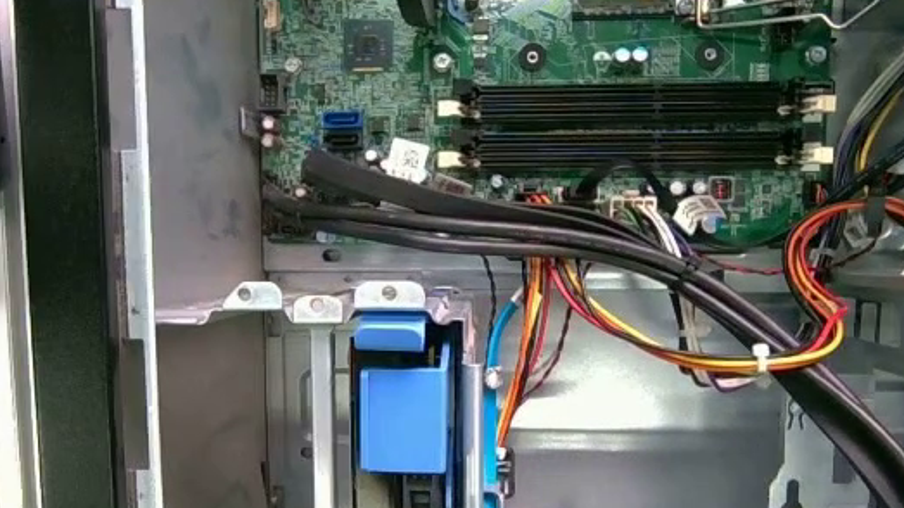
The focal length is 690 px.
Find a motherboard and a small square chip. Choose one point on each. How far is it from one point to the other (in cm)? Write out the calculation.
Motherboard: at (484, 45), depth ≈ 29.5 cm
Small square chip: at (369, 40), depth ≈ 29.8 cm
Gap across the image ≈ 5.0 cm
Depth gap = 29.8 - 29.5 = 0.3 cm
Straight-line distance = √(gap across the image² + depth gap²) = √(5.0² + 0.3²) = 5.0 cm
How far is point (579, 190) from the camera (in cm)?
27.4
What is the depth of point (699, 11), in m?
0.283
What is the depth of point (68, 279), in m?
0.156
